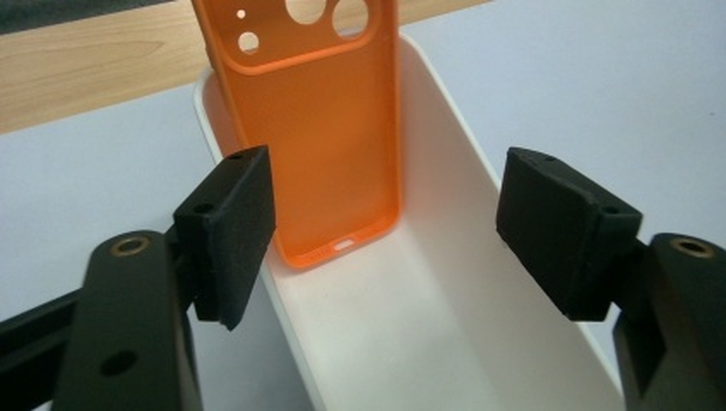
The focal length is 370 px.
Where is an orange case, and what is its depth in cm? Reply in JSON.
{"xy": [309, 88], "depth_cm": 15.5}
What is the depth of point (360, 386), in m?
0.193
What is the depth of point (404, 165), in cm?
20.1
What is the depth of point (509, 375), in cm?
18.5
